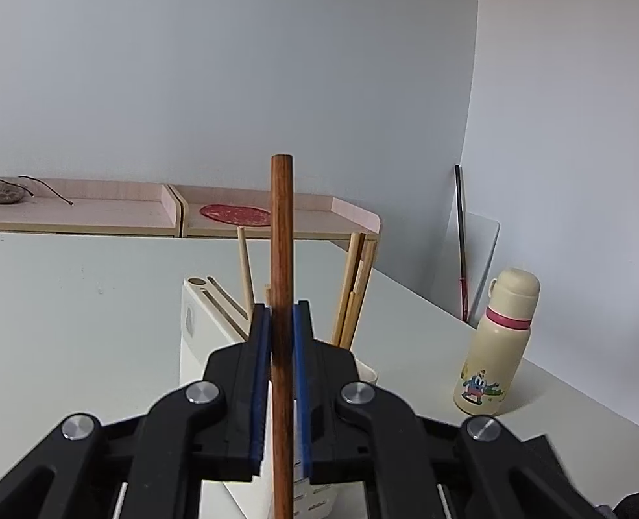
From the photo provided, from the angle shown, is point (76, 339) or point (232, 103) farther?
point (232, 103)

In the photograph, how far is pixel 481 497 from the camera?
60 mm

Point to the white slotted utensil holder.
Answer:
(195, 370)

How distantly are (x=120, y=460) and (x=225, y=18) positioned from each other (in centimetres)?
169.5

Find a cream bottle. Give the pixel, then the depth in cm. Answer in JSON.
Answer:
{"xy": [494, 344], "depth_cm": 47.4}

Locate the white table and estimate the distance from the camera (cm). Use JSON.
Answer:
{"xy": [33, 305], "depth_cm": 53.4}

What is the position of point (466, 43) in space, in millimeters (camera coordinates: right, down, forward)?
(877, -1219, 1954)

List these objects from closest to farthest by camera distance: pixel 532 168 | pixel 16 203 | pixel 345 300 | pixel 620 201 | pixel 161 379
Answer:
pixel 345 300
pixel 161 379
pixel 16 203
pixel 620 201
pixel 532 168

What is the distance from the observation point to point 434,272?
2402mm

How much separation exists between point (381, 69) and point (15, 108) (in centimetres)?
165.9

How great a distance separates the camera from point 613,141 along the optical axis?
138.6cm

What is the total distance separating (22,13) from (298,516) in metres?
1.742

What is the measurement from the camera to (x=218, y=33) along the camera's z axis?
1.394 meters

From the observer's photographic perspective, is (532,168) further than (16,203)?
Yes

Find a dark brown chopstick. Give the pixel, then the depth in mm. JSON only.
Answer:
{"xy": [281, 241], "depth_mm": 136}

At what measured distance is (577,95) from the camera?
1.511 meters

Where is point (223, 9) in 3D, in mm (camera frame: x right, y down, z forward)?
(-378, -1013, 1361)

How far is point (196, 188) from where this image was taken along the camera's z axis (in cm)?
156.5

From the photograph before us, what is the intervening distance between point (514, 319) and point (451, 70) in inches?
76.60

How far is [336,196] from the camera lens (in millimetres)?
1906

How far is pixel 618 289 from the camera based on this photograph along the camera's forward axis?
1418mm
